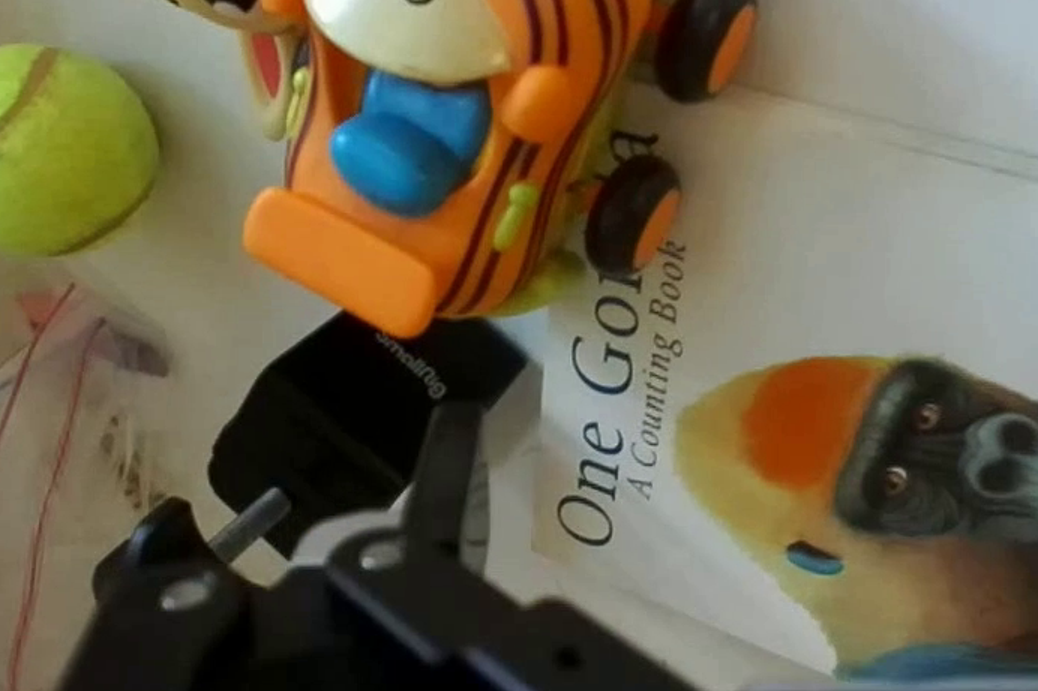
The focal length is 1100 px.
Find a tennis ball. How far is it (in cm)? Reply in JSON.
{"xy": [38, 143], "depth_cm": 31.9}
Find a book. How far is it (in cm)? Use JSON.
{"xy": [818, 387], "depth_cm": 27.7}
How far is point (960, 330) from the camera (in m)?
0.25
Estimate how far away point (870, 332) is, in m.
0.26
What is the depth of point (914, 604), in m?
0.29
